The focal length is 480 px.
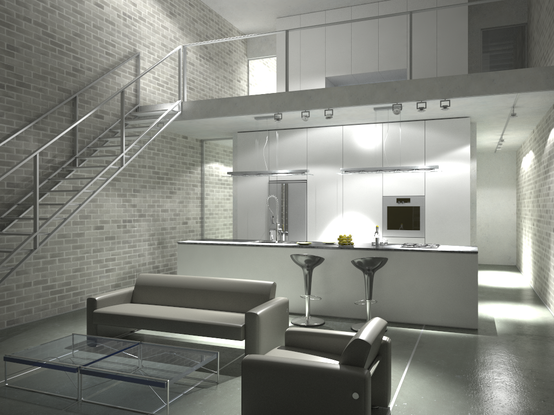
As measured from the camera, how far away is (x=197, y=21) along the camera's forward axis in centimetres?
1023

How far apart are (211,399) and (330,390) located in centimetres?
131

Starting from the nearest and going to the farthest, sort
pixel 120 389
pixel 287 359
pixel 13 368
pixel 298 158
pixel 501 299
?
pixel 287 359 < pixel 120 389 < pixel 13 368 < pixel 501 299 < pixel 298 158

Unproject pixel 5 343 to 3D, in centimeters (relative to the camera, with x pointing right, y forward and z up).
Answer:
(-304, 538, -153)

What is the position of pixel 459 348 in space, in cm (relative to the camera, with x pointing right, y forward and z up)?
(197, 518, -153)

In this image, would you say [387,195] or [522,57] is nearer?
[387,195]

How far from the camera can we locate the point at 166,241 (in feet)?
30.2

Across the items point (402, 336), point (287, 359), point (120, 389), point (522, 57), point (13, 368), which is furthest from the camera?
point (522, 57)

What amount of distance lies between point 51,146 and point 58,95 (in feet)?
2.45

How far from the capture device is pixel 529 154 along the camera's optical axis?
9608 mm

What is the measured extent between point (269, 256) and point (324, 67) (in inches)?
221

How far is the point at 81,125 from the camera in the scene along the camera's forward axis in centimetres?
721

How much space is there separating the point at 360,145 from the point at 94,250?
15.5 ft

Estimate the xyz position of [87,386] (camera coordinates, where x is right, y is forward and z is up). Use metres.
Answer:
(-1.61, 4.08, -1.53)

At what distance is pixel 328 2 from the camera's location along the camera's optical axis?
10.5m

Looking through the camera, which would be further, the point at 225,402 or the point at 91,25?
the point at 91,25

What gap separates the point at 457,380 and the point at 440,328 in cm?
189

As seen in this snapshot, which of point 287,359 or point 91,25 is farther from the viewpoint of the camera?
point 91,25

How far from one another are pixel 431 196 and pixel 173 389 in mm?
5511

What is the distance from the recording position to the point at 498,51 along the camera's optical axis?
33.8 ft

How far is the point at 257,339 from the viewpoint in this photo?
4524mm

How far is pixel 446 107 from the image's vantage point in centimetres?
648

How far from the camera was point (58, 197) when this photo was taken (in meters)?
6.80
